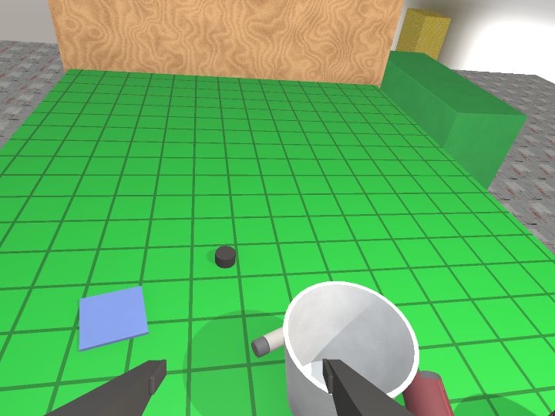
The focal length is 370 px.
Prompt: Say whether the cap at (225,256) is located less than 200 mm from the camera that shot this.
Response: Nope

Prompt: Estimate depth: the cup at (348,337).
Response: ~302 mm

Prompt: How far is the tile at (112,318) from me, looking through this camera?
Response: ~331 mm

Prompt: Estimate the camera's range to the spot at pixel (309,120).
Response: ~733 mm

